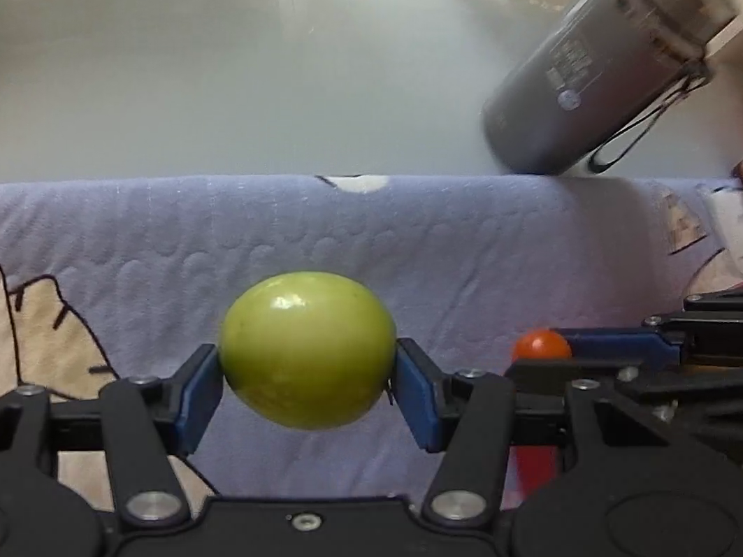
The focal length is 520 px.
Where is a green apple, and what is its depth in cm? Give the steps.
Pixel: (309, 344)
Opposite edges: (219, 350), (394, 350)
Size in pixels = 394 - 219 = 175 px
Actual size: about 4.8 cm
Distance = focal length * actual size / size in pixels = 520 * 4.8 / 175 = 14.3 cm
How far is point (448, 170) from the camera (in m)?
0.34
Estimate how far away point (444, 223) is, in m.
0.28
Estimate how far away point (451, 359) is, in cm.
26.2
